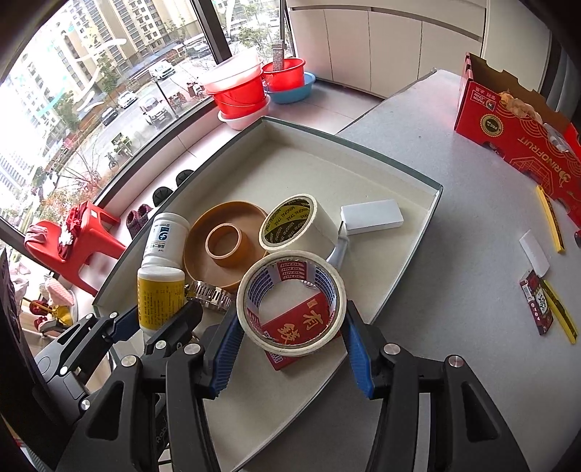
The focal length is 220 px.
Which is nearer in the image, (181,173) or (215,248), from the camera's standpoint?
(215,248)

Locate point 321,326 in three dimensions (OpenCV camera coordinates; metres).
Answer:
(0.019, 0.052, 0.143)

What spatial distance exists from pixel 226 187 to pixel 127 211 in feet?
4.310

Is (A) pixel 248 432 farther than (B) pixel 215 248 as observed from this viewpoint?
No

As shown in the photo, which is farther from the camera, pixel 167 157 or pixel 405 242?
pixel 167 157

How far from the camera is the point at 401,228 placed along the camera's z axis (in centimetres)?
17.4

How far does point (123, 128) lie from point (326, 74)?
1.361m

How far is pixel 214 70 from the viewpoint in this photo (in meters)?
0.799

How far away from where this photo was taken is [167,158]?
1154 mm

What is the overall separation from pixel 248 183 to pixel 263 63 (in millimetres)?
1489

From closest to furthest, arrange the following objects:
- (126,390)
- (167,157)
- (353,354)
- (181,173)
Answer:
(126,390) < (353,354) < (181,173) < (167,157)

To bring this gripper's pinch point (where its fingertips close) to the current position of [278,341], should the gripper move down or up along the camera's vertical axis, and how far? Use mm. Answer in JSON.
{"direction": "down", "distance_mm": 27}

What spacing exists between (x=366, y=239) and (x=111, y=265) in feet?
4.448

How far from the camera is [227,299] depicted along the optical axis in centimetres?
15.3

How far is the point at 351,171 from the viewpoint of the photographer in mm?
209

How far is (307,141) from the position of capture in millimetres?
216

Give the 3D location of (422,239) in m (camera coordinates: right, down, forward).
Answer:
(0.111, -0.007, 0.170)

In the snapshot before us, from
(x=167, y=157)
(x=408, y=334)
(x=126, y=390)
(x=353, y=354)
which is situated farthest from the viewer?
(x=167, y=157)

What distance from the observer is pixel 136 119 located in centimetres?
96.0

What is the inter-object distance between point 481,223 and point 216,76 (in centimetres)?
119.1

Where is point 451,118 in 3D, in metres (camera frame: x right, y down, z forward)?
(0.239, -0.197, 0.233)

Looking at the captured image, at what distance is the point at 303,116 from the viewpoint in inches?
44.57

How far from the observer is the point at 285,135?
0.751ft

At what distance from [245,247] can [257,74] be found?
1178mm

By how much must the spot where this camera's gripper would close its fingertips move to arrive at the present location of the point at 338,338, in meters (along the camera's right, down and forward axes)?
(0.031, 0.028, 0.018)

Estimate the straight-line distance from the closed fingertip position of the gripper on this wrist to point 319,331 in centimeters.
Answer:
2.8

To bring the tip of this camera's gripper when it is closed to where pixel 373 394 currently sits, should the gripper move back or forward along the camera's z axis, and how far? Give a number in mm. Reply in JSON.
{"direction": "back", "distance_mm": 69}
